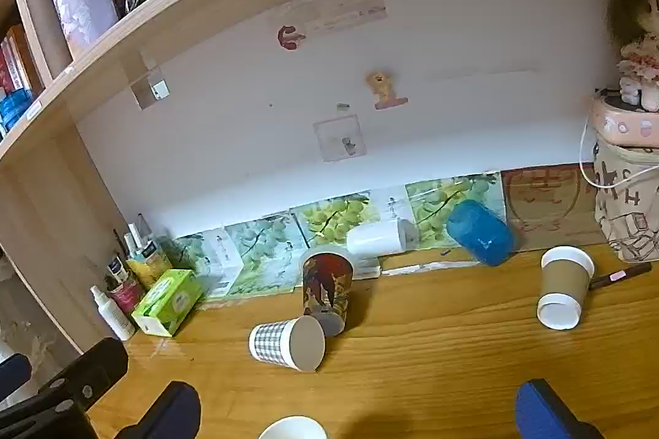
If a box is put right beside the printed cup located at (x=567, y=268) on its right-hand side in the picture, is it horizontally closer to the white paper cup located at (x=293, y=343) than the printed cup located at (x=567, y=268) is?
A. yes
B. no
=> B. no
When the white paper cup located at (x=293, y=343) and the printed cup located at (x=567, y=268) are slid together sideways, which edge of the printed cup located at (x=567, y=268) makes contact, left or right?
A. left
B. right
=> A. left
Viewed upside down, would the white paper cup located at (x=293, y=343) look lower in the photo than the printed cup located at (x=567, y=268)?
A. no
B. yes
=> A. no
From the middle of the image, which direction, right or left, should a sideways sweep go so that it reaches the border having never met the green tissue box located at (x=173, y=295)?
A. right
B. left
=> A. right
